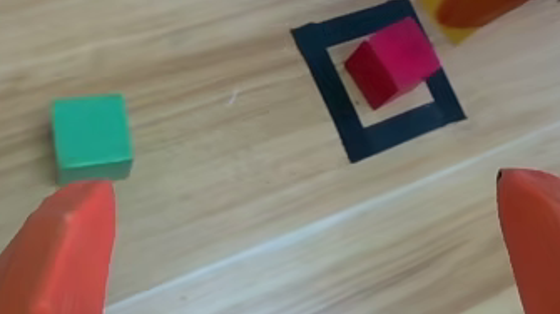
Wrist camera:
Operator: Can you estimate how far the green cube @ (x=92, y=141) is from the small rigid red cube @ (x=397, y=57)?
A) 22.2 inches B) 15.7 inches C) 7.8 inches D) 11.1 inches
Robot: C
Operator: Now determine: the green cube @ (x=92, y=141) or the small rigid red cube @ (x=397, y=57), which is farther from the camera?
A) the green cube B) the small rigid red cube
Robot: B
Operator: Ignore everything else; how wide is the small rigid red cube @ (x=397, y=57)?
A) 4.3 inches B) 0.5 inches C) 2.1 inches D) 1.1 inches
Robot: C
